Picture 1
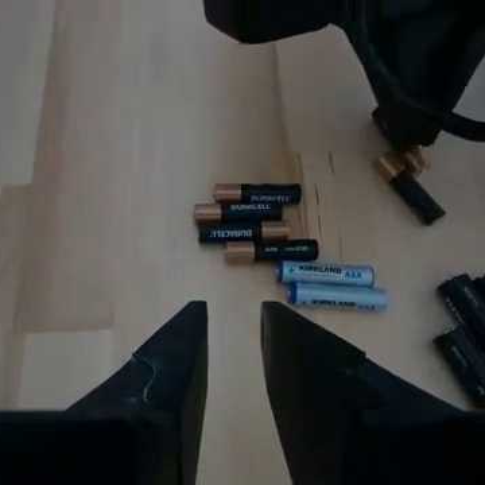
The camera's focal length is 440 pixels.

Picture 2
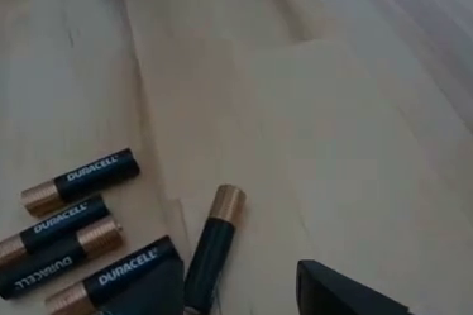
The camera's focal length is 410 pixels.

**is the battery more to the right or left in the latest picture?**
left

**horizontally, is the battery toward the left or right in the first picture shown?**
right

